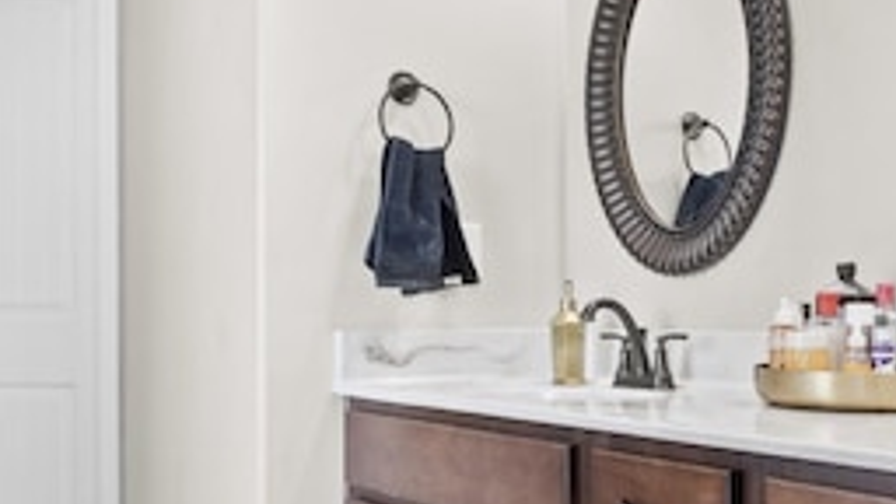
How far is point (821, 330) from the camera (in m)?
1.698
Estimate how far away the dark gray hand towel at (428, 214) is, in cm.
215.6
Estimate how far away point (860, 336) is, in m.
1.666
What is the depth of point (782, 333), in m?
1.737
